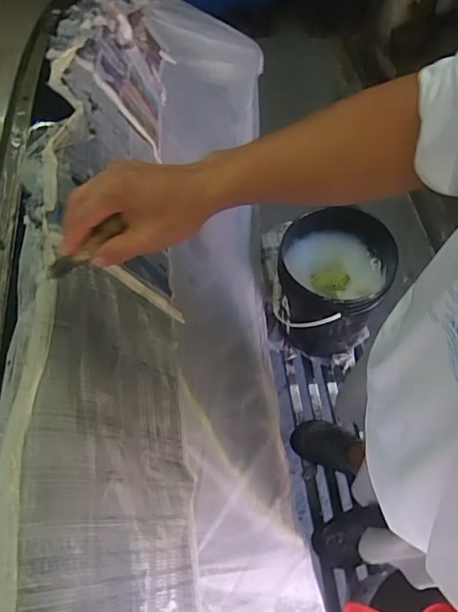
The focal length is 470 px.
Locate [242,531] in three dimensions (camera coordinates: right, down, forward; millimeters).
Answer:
(20, 340, 708)

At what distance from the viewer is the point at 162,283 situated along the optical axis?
72.9 centimetres

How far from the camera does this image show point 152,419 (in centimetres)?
59.2

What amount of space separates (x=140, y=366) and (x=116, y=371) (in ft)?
0.172

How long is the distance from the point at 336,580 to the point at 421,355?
38.00 inches

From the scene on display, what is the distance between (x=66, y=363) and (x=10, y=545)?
173mm

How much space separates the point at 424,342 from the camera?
419 millimetres

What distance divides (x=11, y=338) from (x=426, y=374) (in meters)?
0.409

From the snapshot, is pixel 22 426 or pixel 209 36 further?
pixel 209 36

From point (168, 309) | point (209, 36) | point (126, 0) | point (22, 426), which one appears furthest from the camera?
point (209, 36)

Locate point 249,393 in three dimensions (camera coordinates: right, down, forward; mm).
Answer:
(41, 175, 944)

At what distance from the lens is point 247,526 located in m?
0.729

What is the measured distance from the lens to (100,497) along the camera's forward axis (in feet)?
1.517

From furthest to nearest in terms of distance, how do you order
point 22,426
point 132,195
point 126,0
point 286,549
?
point 126,0 > point 286,549 > point 22,426 > point 132,195

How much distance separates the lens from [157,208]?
411mm

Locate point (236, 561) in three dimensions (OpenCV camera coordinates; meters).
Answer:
(0.010, 0.359, 0.659)

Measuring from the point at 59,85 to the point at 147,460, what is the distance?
0.572 m

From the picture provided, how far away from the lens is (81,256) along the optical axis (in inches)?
17.29

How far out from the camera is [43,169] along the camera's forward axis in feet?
2.017

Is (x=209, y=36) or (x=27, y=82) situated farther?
(x=209, y=36)

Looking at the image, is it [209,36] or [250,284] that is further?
[209,36]

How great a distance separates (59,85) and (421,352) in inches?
25.69

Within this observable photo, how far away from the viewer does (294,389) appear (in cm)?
142.4
